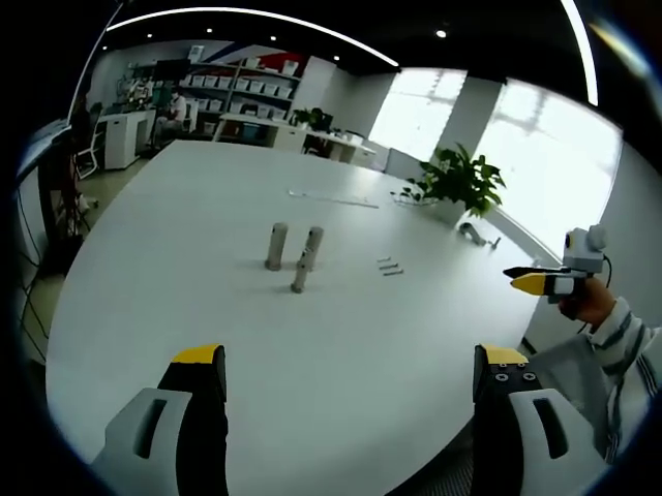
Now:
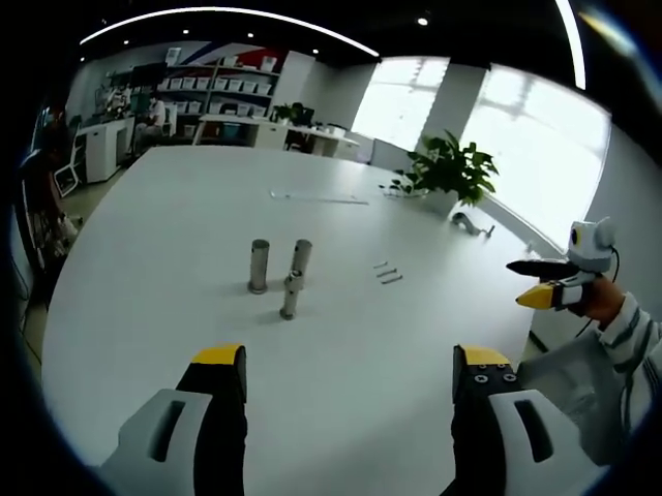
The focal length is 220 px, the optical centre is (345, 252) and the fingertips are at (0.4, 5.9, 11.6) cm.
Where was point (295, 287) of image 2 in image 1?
[306, 263]
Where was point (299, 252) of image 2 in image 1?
[312, 236]
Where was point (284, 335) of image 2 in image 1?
[294, 307]
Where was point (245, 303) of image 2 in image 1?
[261, 277]
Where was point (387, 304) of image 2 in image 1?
[387, 294]
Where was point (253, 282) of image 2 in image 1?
[270, 261]
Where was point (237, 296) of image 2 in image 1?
[254, 270]
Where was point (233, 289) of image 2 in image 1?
[250, 265]
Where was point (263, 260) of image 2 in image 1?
[280, 242]
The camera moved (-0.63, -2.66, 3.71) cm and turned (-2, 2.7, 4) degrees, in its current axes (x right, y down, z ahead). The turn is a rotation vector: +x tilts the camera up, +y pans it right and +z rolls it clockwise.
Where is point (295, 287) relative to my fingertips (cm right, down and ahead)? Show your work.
Match in image 1: (306, 263)
Lens distortion: small
Corrected for the turn = (306, 263) rotated by (2, -2.7, -4) degrees = (296, 258)
Parallax in y = 258 - 287 = -29 px
Pixels from centre = 258 - 252 = 6 px
Depth = (focal length * move down - pixels from centre * move ahead) / parallax = (220 * (-2.66) - 6 * 3.71) / (-29) = (-585.2 - 22.26) / (-29) = -607.46 / (-29) = 20.9 cm
Right of the camera: about -4.9 cm
Down from the camera: about 3.4 cm
Offset = (right, down, depth) - fingertips = (-4.9, 3.4, 20.9) - (0.4, 5.9, 11.6) = (-5.3, -2.5, 9.3) cm
Is that point where the fingertips would close? no
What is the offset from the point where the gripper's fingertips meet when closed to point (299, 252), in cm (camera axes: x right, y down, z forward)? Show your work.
Match in image 1: (312, 236)
Lens distortion: small
Corrected for the turn = (312, 236) rotated by (2, -2.7, -4) degrees = (300, 231)
Parallax in y = 231 - 252 = -21 px
Pixels from centre = 231 - 252 = -21 px
Depth = (focal length * move down - pixels from centre * move ahead) / parallax = (220 * (-2.66) - (-21) * 3.71) / (-21) = (-585.2 - (-77.91)) / (-21) = -507.29 / (-21) = 24.2 cm
Right of the camera: about -5.2 cm
Down from the camera: about 0.0 cm
Offset = (right, down, depth) - fingertips = (-5.2, 0.0, 24.2) - (0.4, 5.9, 11.6) = (-5.6, -5.9, 12.6) cm
Is that point where the fingertips would close? no
